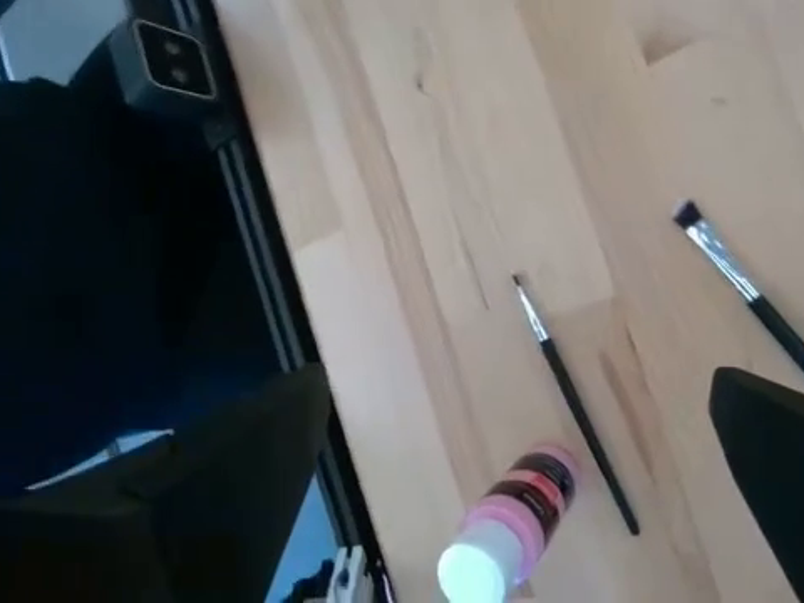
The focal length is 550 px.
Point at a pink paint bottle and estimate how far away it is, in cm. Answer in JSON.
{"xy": [489, 558], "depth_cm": 19.1}
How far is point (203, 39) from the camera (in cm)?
34.9
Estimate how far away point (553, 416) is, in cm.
28.2
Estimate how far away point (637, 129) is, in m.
0.25
